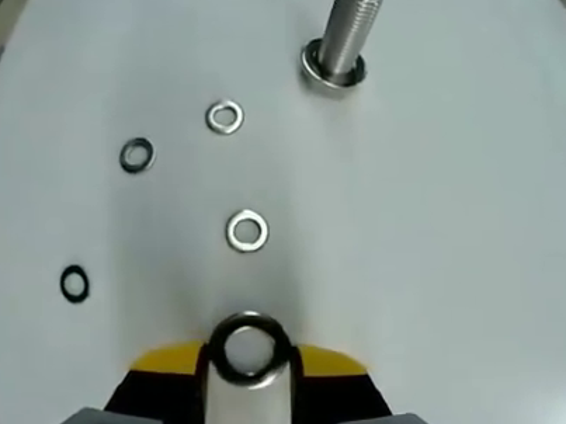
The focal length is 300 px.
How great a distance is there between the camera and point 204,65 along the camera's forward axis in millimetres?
151

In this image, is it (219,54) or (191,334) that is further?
(219,54)

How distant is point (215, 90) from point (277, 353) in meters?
0.135

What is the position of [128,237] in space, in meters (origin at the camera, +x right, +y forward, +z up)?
(-0.072, 0.125, -0.012)

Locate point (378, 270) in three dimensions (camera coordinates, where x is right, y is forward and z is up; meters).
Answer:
(0.047, 0.137, -0.027)

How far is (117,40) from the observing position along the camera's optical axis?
0.151 m

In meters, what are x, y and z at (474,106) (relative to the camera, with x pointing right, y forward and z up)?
(0.140, 0.173, 0.075)

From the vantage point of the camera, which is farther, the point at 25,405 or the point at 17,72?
the point at 17,72

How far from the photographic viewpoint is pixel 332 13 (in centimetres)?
11.1

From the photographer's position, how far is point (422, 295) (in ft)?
0.449

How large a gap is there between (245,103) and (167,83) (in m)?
0.046

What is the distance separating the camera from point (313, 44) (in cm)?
14.4

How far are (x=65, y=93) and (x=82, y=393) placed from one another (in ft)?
0.580

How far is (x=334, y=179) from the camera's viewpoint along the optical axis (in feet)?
0.473

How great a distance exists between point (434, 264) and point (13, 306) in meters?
0.230

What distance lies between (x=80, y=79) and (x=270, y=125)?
125mm

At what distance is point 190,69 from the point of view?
5.89 inches

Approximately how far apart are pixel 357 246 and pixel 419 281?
0.129ft

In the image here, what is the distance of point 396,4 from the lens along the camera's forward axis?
0.621ft

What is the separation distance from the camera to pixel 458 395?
12.7 cm
